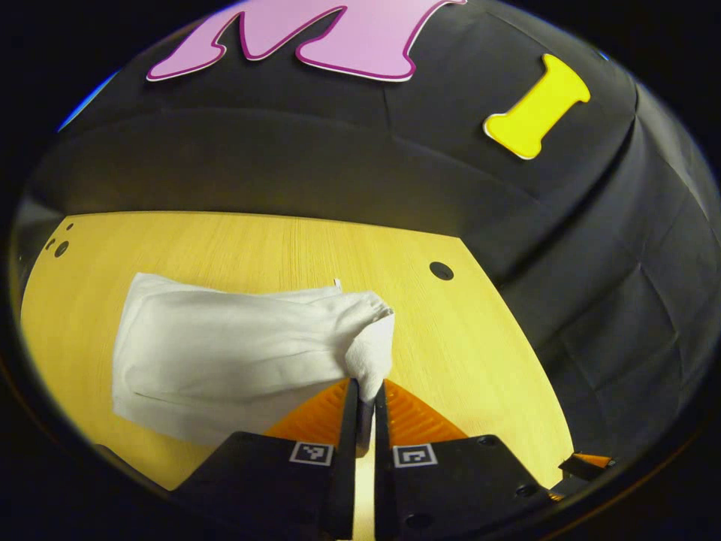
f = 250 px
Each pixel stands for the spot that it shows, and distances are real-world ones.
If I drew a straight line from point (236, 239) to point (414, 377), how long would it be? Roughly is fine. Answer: roughly 39 centimeters
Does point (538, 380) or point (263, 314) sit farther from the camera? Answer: Looks like point (538, 380).
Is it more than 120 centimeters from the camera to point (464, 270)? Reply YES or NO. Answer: NO
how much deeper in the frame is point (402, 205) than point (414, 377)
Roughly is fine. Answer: Point (402, 205) sits 17 centimeters further back.
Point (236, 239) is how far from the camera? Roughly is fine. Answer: Depth: 39 centimeters.
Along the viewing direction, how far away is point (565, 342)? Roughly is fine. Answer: Somewhere near 57 centimeters.
